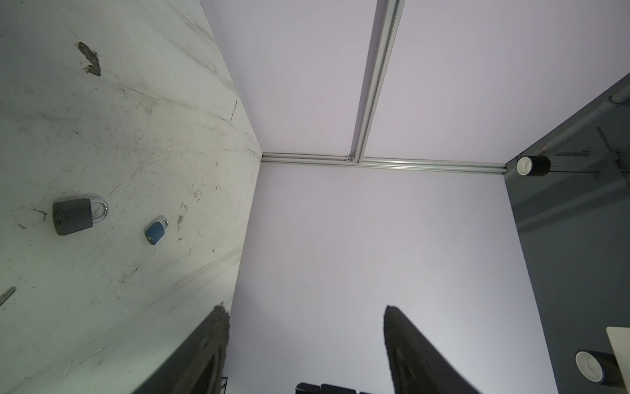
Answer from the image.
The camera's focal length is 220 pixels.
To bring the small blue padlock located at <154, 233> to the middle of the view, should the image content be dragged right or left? Right.
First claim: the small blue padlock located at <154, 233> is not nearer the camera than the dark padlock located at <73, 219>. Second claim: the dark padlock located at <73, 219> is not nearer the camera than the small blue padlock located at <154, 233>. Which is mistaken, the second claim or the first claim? The second claim.
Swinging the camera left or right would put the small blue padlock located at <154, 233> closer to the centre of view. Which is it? Left.
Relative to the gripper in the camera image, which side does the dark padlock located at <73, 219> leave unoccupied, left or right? Right.
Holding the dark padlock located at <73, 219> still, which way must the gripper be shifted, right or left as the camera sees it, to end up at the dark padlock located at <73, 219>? Left.
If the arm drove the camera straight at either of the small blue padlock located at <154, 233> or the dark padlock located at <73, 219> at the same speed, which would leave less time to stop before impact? The dark padlock.
